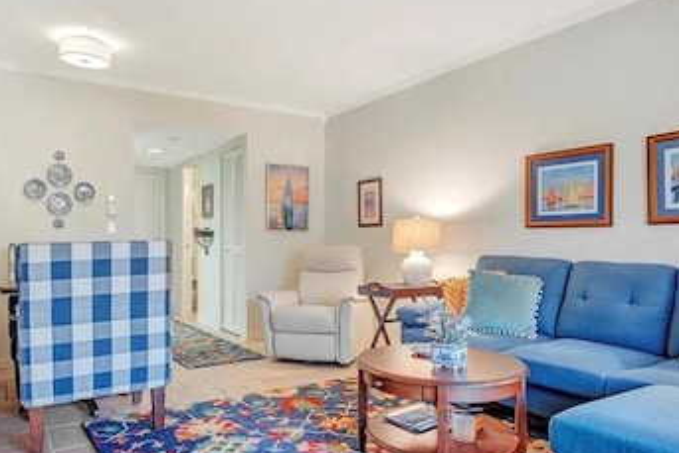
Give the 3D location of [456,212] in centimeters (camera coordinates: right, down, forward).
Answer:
(92, -11, 432)

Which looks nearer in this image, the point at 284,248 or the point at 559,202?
the point at 559,202

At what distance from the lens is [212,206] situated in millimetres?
6371

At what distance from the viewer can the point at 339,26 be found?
355 centimetres

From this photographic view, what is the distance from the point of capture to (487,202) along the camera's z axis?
4.07 m

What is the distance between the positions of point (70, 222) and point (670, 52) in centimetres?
446

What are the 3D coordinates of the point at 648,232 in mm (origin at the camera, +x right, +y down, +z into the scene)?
(1776, 39, 3170)

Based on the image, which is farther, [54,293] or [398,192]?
[398,192]

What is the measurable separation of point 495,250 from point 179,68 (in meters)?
2.91

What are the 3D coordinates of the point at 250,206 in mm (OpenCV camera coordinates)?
(-940, -200, 5407)

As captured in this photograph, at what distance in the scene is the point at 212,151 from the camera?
6293mm

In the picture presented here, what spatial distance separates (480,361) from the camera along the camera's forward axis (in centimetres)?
247

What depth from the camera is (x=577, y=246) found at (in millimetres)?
3513

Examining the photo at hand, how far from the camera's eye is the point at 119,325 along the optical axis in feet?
8.65

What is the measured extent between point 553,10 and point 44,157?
398 cm

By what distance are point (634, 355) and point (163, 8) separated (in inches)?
129

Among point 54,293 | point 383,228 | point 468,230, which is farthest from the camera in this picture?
point 383,228

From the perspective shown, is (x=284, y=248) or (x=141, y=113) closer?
(x=141, y=113)

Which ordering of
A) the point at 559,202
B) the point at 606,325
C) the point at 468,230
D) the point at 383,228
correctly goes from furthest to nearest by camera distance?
the point at 383,228 → the point at 468,230 → the point at 559,202 → the point at 606,325

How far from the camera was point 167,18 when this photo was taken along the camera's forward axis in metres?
3.35

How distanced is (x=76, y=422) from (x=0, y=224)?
2.08 metres

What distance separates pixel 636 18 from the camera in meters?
3.24

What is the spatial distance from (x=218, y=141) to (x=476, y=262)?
3.18 meters
